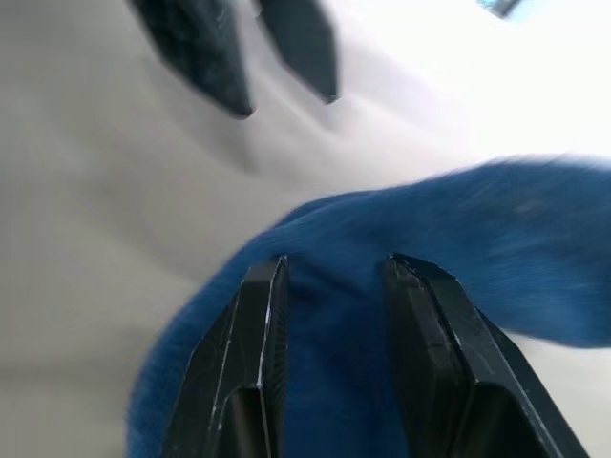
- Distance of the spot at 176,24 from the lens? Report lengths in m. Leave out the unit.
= 0.101
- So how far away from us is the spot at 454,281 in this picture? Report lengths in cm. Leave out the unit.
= 7.5
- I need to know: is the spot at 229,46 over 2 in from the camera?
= yes
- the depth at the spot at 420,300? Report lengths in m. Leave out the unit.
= 0.071
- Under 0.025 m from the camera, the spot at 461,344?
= no
